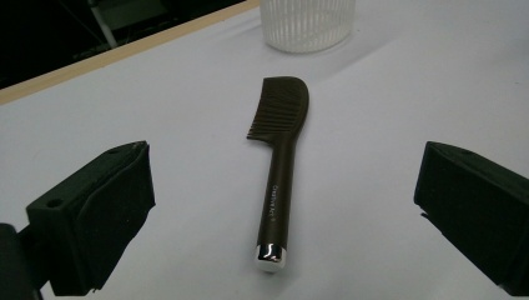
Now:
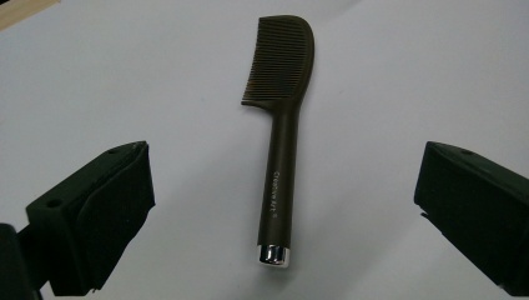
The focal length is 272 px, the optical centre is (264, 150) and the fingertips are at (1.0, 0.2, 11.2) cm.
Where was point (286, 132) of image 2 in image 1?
[285, 156]
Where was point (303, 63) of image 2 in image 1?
[300, 107]
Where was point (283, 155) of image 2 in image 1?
[282, 173]
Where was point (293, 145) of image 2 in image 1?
[291, 167]
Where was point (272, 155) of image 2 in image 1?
[272, 174]
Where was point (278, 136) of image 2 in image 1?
[278, 160]
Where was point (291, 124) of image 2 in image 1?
[289, 150]
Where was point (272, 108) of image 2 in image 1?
[272, 140]
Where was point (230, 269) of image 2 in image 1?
[229, 275]
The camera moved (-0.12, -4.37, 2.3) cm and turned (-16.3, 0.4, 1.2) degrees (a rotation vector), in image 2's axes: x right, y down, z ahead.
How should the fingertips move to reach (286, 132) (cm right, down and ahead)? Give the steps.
Match in image 1: (285, 156)
Lens distortion: small
Without the rotation = (285, 156) rotated by (16.3, -0.4, -1.2) degrees = (283, 77)
Parallax in y = 77 - 132 = -55 px
Pixels from centre = 77 - 150 = -73 px
Depth = (focal length × move down - pixels from centre × move ahead) / parallax = (272 × (-4.37) - (-73) × 2.3) / (-55) = (-1188.64 - (-167.9)) / (-55) = -1020.74 / (-55) = 18.6 cm
Right of the camera = (x - centre x) × depth / focal length = (286 - 264) × 18.6 / 272 = 1.5 cm
Down from the camera = (y - centre y) × depth / focal length = (132 - 150) × 18.6 / 272 = -1.2 cm
From the fingertips = (right, down, depth) - fingertips = (1.5, -1.2, 18.6) - (1.0, 0.2, 11.2) = (0.5, -1.4, 7.4) cm
Between the fingers? no
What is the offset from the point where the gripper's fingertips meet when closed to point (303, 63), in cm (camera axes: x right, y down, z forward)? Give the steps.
Match in image 1: (300, 107)
Lens distortion: small
Without the rotation = (300, 107) rotated by (16.3, -0.4, -1.2) degrees = (299, 21)
Parallax in y = 21 - 63 = -42 px
Pixels from centre = 21 - 150 = -129 px
Depth = (focal length × move down - pixels from centre × move ahead) / parallax = (272 × (-4.37) - (-129) × 2.3) / (-42) = (-1188.64 - (-296.7)) / (-42) = -891.94 / (-42) = 21.2 cm
Right of the camera = (x - centre x) × depth / focal length = (303 - 264) × 21.2 / 272 = 3.0 cm
Down from the camera = (y - centre y) × depth / focal length = (63 - 150) × 21.2 / 272 = -6.8 cm
From the fingertips = (right, down, depth) - fingertips = (3.0, -6.8, 21.2) - (1.0, 0.2, 11.2) = (2.0, -7.0, 10.0) cm
Between the fingers? no
